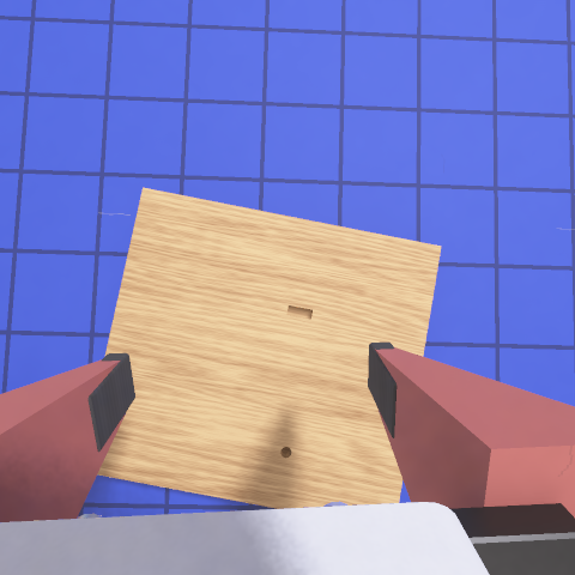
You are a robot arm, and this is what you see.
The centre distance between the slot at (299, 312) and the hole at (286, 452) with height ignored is 7.7 centimetres.
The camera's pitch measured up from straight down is 4°.
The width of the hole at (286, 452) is 0.6 centimetres.
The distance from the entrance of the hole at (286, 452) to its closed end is 0.7 centimetres.
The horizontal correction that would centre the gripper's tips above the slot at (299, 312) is 3.0 centimetres.
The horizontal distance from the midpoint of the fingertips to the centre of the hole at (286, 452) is 5.8 centimetres.
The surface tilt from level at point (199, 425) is 0°.
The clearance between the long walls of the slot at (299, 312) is 0.5 centimetres.
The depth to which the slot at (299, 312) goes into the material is 0.5 centimetres.
